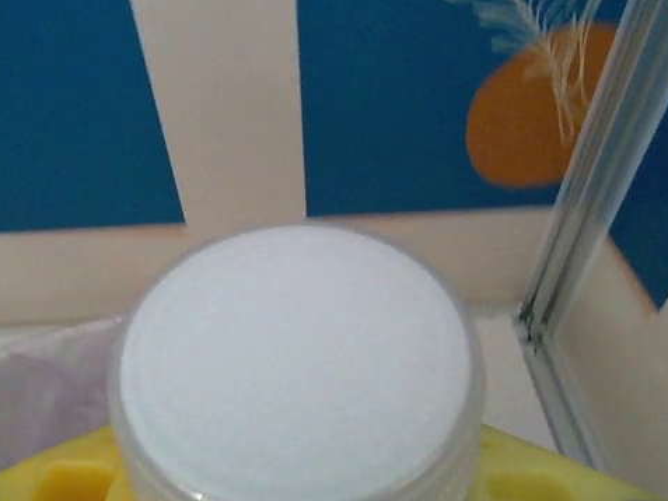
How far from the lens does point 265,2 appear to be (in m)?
0.41

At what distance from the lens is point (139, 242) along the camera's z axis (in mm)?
568

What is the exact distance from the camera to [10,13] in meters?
0.39

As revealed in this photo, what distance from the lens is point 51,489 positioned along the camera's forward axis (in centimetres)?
6.3

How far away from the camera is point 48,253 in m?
0.57

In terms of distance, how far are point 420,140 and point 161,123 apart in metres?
0.23

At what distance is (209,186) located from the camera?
1.720ft

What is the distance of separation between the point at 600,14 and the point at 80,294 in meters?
0.58

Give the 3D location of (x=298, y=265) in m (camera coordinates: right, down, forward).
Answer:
(-0.004, 0.002, 0.066)

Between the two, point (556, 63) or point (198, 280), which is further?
point (556, 63)

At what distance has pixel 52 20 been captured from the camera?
40.1 cm

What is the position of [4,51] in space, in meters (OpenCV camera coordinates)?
(-0.260, -0.158, 0.414)

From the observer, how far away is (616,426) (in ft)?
1.76

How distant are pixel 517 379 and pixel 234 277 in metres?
0.57

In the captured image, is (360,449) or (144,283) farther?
(144,283)

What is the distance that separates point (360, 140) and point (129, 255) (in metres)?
0.28

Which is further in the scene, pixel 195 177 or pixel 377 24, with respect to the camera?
pixel 195 177

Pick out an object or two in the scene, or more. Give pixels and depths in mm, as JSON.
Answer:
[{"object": "white-capped bottle", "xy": [294, 372], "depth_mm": 55}]
